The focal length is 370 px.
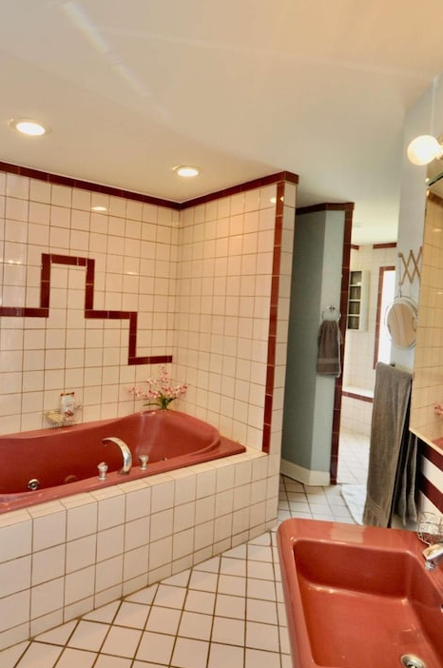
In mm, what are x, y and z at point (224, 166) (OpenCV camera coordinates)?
(16, -1081, 2273)

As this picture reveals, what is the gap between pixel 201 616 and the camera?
190cm

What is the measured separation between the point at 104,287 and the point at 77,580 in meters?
1.84

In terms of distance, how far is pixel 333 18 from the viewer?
1.03m

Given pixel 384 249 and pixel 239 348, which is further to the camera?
pixel 384 249

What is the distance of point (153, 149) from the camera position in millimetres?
2014

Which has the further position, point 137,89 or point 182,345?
point 182,345

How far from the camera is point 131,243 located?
9.55 feet

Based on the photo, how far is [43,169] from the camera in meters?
2.39

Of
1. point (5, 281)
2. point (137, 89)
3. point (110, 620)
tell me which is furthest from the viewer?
point (5, 281)

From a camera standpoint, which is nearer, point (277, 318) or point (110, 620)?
point (110, 620)

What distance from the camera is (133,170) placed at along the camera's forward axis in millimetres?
2372

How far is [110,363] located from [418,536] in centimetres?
227

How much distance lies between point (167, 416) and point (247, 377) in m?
0.81

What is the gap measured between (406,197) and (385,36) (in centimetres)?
64

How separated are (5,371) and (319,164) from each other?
2.44 meters

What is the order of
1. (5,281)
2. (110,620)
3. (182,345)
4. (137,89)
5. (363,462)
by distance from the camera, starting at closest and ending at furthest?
(137,89) < (110,620) < (5,281) < (182,345) < (363,462)

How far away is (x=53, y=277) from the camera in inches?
100

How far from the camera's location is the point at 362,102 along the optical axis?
1.48m

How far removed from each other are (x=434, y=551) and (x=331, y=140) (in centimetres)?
177

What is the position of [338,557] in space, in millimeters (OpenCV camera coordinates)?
(352, 673, 1216)

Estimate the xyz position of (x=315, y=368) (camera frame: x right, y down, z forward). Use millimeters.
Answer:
(797, 281, 3290)

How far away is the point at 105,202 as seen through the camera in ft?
8.96
